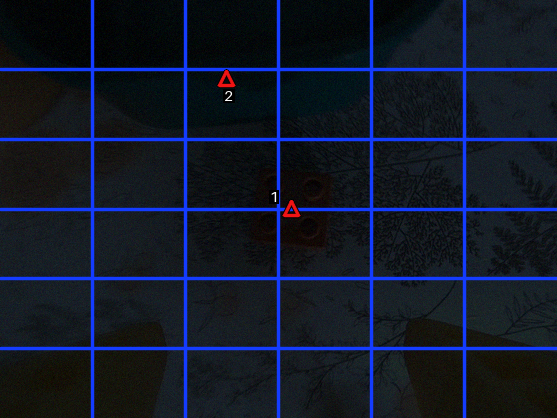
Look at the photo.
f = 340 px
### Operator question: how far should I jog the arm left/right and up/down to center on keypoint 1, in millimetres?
4 mm right, then 13 mm up.

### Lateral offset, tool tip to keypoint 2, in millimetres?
18 mm left.

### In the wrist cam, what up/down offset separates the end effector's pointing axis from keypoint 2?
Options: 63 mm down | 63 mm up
63 mm up

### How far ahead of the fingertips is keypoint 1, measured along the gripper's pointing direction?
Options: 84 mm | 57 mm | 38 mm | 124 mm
57 mm

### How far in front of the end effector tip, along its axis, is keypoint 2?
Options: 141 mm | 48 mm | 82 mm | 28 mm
48 mm

